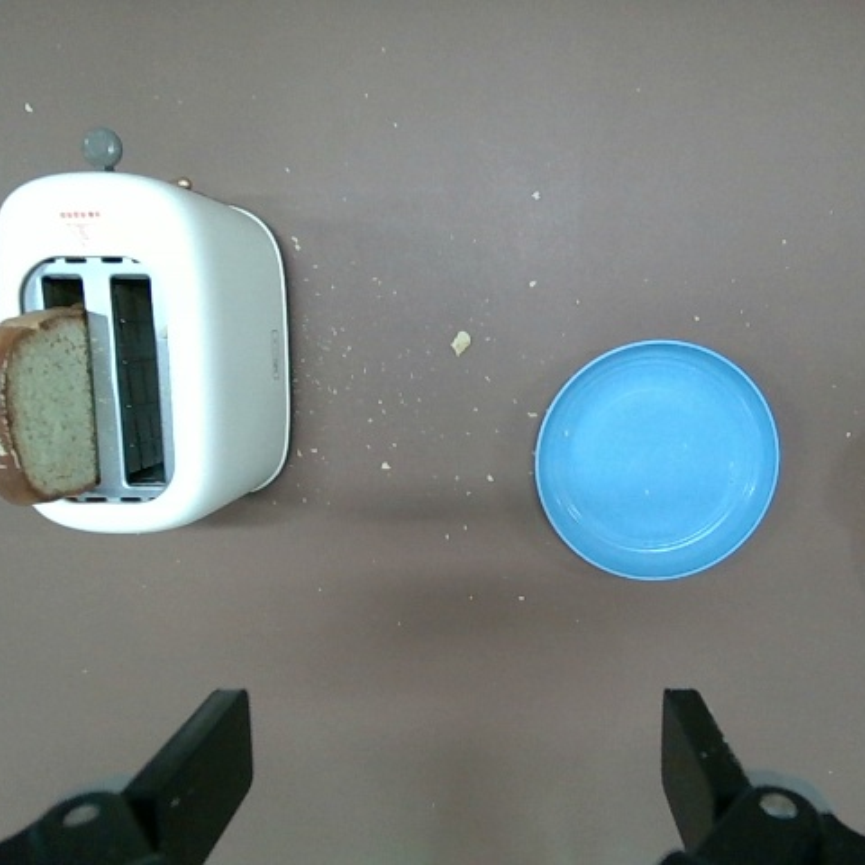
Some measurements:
Input: To reach the toaster from the image centre, should the gripper move towards or away from the image's left edge?
A) towards B) away from
Output: A
Input: Which side should I shove the toaster from, left or right, so it slides out of the frame across the more distant side edge?
A) right B) left
Output: B
